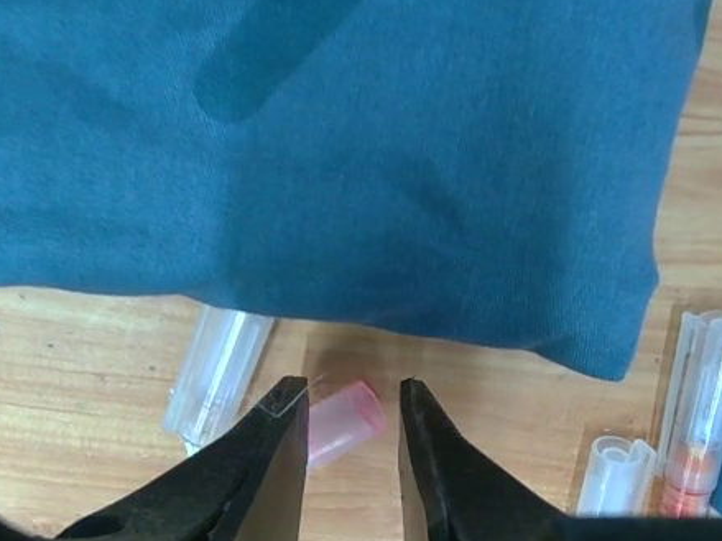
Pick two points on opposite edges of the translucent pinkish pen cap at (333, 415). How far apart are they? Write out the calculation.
Actual size ≈ 1.2 cm
Endpoints: (324, 398), (351, 447)
Apparent size = √((351 − 324)² + (447 − 398)²) = 56 px
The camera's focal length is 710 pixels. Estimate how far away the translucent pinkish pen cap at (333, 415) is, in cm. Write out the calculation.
Depth = focal length × actual size ÷ apparent size = 710 × 1.2 ÷ 56 = 15.2 cm
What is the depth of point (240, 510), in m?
0.080
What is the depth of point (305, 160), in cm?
9.0
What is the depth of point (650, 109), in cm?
9.1
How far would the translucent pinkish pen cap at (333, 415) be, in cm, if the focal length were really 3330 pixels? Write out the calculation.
Depth = focal length × actual size ÷ apparent size = 3330 × 1.2 ÷ 56 = 71.4 cm
